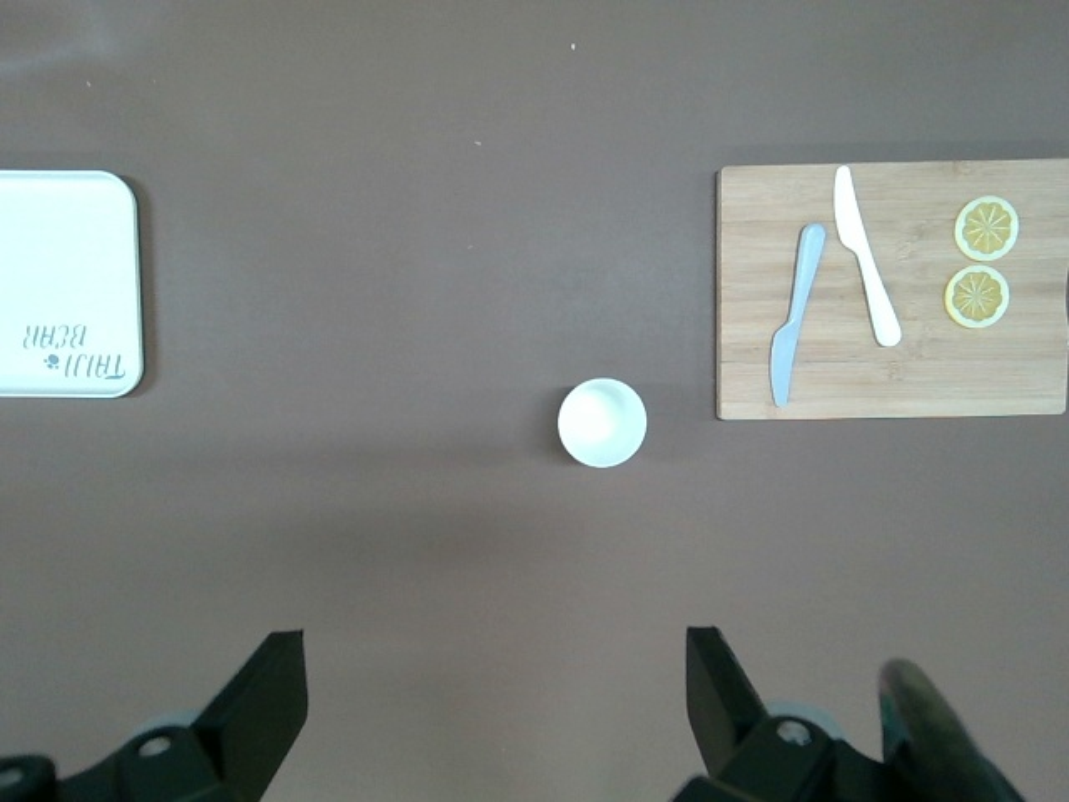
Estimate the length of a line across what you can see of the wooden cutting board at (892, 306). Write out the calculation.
Physical size ≈ 23.6 cm
Edges: (890, 163), (894, 416)
Apparent size = sqrt((894 - 890)^2 + (416 - 163)^2) = 253 px
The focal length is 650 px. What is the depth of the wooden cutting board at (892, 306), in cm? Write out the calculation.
Depth = focal length * physical size / apparent size = 650 * 23.6 / 253 = 60.6 cm
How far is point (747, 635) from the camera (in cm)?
64.4
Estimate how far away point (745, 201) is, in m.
0.601
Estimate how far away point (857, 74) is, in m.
0.600
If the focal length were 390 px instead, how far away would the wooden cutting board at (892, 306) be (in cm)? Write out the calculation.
Depth = focal length * physical size / apparent size = 390 * 23.6 / 253 = 36.4 cm
